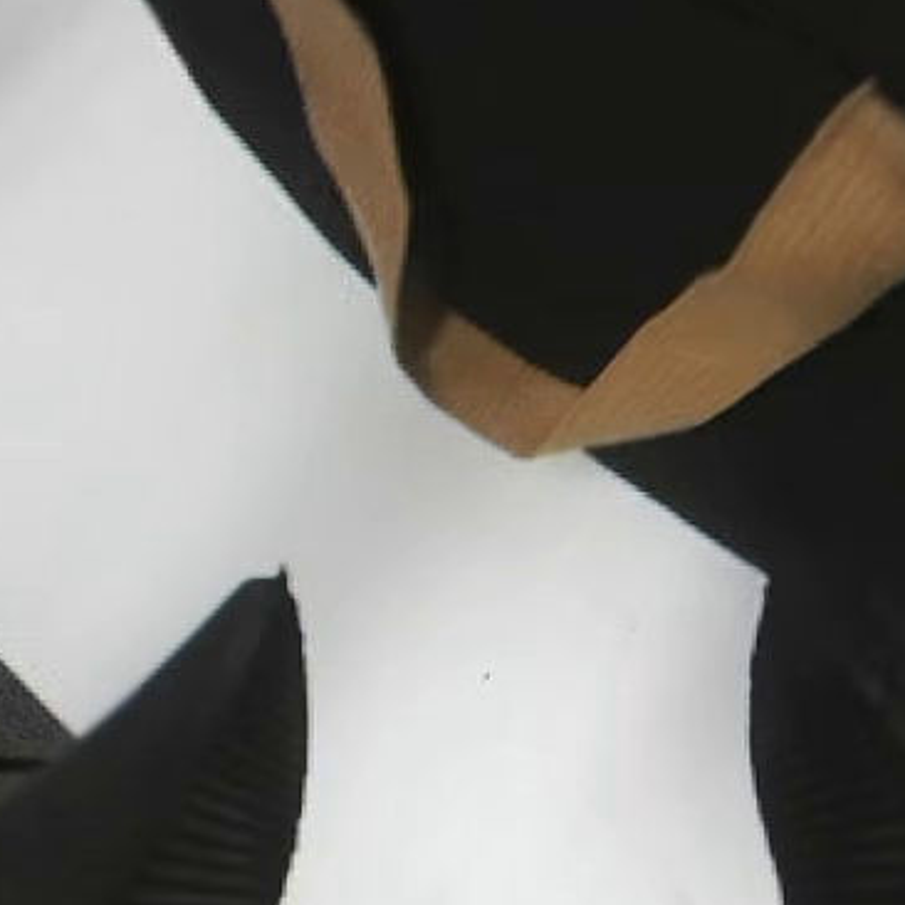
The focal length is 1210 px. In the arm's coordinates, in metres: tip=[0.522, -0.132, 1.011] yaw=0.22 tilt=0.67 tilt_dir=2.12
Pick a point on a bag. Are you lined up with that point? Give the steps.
Bag: at (735, 18)
Where the gripper would land if lowered straight down: (727, 666)
Offset right in the image ~ 0.021 m
Offset up in the image ~ 0.099 m
Image right, in the arm's axes = (cos(yaw), sin(yaw)) = (cos(0.22), sin(0.22)) = (0.976, 0.218)
Image up, in the arm's axes = (-sin(yaw), cos(yaw)) = (-0.218, 0.976)
Move = offset right * image right + offset up * image up = 0.021 * (0.976, 0.218) + 0.099 * (-0.218, 0.976) = (-0.001, 0.101) m
Goal = tip + move = (0.522, -0.132) + (-0.001, 0.101) = (0.521, -0.031) m
Distance to move = sqrt((-0.001)**2 + 0.101**2) = 0.101 m
Lined up (within 0.02 m)? 0.101 >= 0.02, so no
